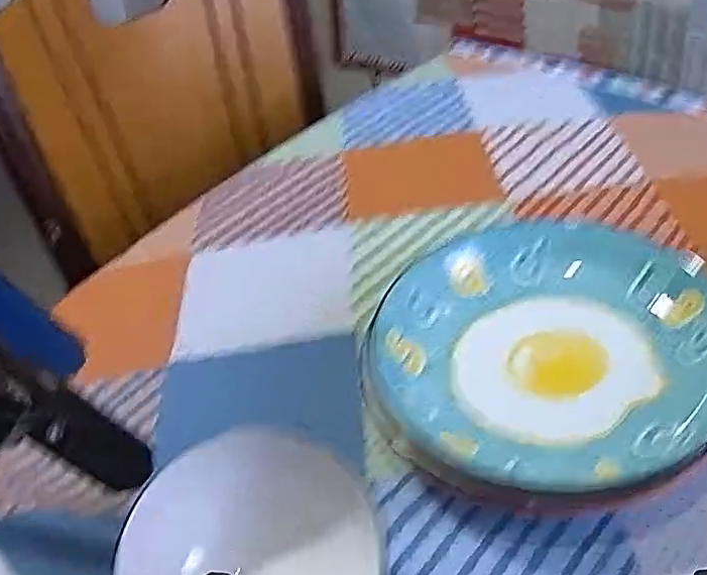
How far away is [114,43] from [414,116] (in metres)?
0.328

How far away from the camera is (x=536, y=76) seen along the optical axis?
76.0 cm

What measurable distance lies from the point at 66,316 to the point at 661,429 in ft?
1.379

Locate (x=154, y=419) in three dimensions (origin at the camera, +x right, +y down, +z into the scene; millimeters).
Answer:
(-122, 76, 443)

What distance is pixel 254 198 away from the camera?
0.626m

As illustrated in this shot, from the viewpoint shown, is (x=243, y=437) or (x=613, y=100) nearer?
(x=243, y=437)

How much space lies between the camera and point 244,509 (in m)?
0.328

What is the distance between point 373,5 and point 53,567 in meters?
1.679

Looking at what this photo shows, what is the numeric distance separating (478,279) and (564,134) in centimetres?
26.9

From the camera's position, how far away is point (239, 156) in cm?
88.5

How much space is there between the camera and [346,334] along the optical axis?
0.476 m

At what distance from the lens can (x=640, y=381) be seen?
0.375 metres

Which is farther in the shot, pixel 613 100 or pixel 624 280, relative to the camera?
pixel 613 100

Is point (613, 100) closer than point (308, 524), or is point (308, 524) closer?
point (308, 524)

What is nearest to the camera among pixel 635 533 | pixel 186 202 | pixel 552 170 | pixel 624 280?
pixel 635 533

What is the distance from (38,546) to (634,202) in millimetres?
479

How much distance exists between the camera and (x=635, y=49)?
4.600ft

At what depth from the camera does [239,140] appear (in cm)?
87.7

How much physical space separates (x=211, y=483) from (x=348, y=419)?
0.115 m

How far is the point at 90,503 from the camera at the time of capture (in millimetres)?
394

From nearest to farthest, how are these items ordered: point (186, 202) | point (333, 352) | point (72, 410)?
point (72, 410) → point (333, 352) → point (186, 202)

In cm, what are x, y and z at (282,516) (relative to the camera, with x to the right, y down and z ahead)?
(-3.3, 10.1, 32.6)

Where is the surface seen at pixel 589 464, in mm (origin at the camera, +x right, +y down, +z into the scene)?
(112, 83, 338)
